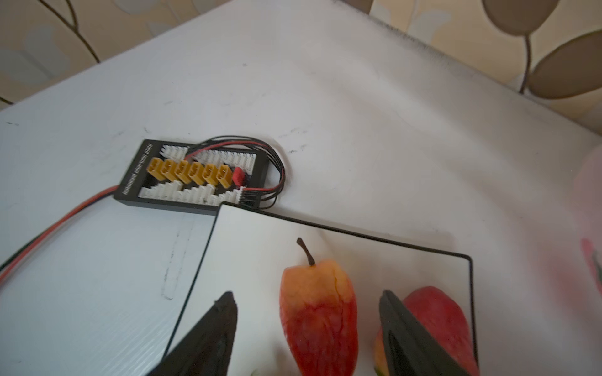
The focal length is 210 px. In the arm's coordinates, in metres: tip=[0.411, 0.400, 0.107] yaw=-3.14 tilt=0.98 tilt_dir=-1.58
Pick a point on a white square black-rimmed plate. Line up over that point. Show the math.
White square black-rimmed plate: pixel (247, 247)
Going straight down, the gripper lands at: (303, 304)
Error right in the image ≈ -0.048 m
Error up in the image ≈ 0.041 m
Image right, in the arm's axes = (cos(yaw), sin(yaw)) = (cos(-3.14), sin(-3.14)) = (-1.000, -0.002)
Image up, in the arm's axes = (-sin(yaw), cos(yaw)) = (0.002, -1.000)
Move = error right × image right + error up × image up = -0.048 × (-1.000, -0.002) + 0.041 × (0.002, -1.000) = (0.048, -0.041) m
New position = tip + move = (0.411, 0.400) + (0.048, -0.041) = (0.459, 0.359) m
Length of the move = √(0.048² + (-0.041)²) = 0.063 m
Lined up already (within 0.02 m)? 0.063 ≥ 0.02, so no
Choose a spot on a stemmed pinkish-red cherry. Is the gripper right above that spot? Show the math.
Stemmed pinkish-red cherry: pixel (318, 312)
Going straight down, the gripper lands at: (303, 304)
Error right in the image ≈ 0.009 m
Error up in the image ≈ -0.004 m
Image right, in the arm's axes = (cos(yaw), sin(yaw)) = (cos(-3.14), sin(-3.14)) = (-1.000, -0.002)
Image up, in the arm's axes = (-sin(yaw), cos(yaw)) = (0.002, -1.000)
Move = error right × image right + error up × image up = 0.009 × (-1.000, -0.002) + (-0.004) × (0.002, -1.000) = (-0.009, 0.004) m
New position = tip + move = (0.411, 0.400) + (-0.009, 0.004) = (0.402, 0.404) m
Length of the move = √((-0.009)² + 0.004²) = 0.010 m
Lined up (within 0.02 m)? 0.010 < 0.02, so yes
